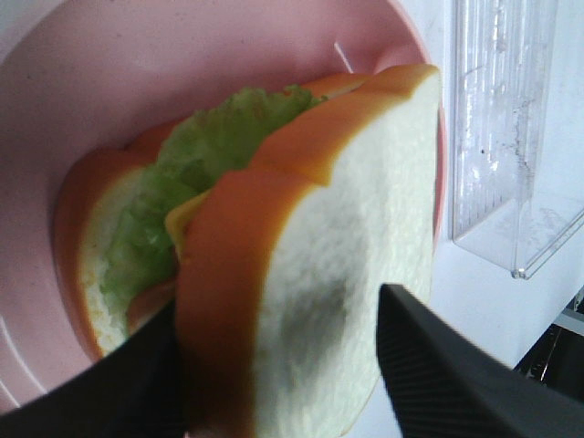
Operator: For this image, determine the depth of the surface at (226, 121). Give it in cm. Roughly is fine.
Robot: 14 centimetres
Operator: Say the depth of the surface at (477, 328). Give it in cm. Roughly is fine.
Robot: 38 centimetres
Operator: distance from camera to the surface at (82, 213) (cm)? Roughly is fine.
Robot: 12 centimetres
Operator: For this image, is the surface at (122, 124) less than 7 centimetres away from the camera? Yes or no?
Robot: no
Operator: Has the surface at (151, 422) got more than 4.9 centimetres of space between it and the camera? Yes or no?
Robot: yes
